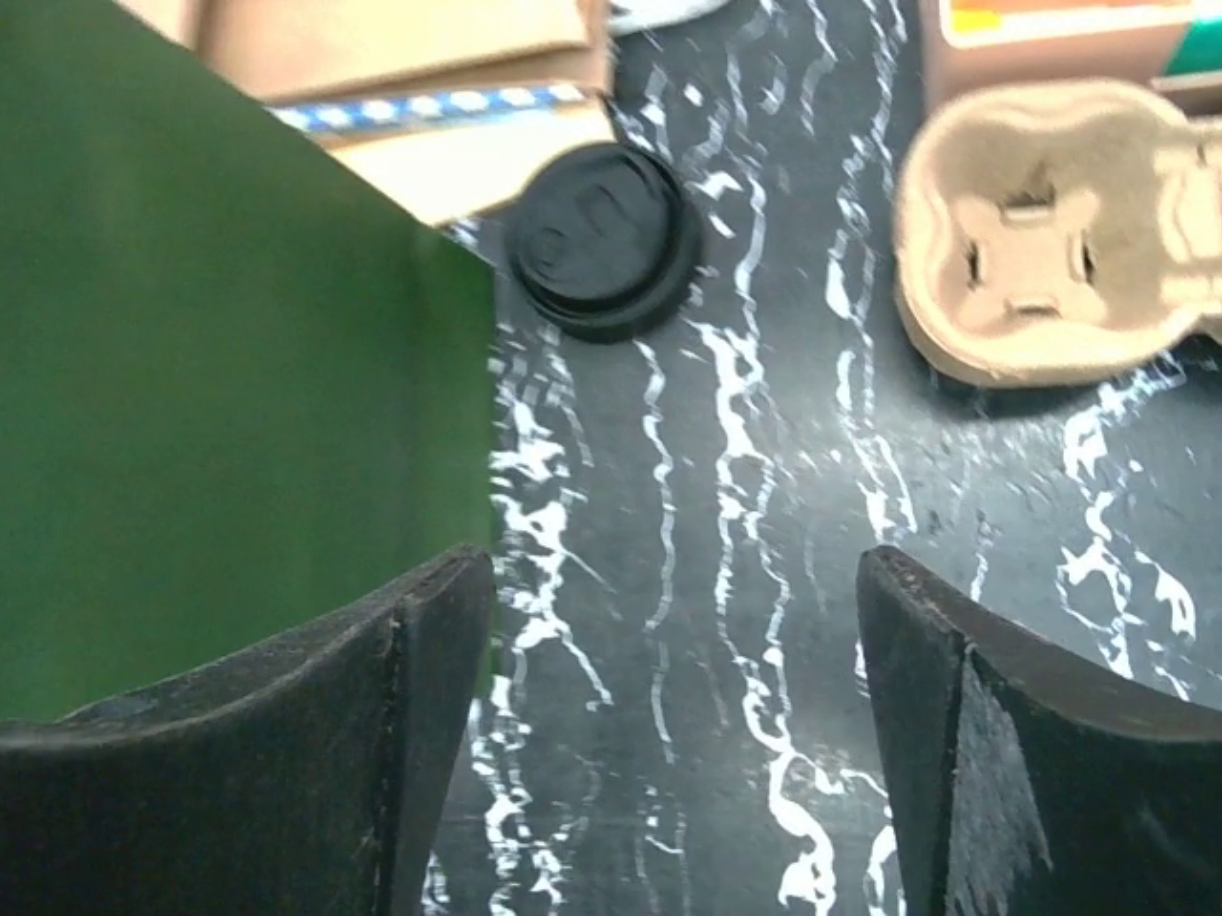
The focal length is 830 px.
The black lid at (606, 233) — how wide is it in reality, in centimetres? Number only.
8
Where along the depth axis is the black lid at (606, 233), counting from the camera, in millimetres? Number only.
362
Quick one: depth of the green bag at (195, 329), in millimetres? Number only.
209
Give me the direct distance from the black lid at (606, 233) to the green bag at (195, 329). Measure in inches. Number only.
7
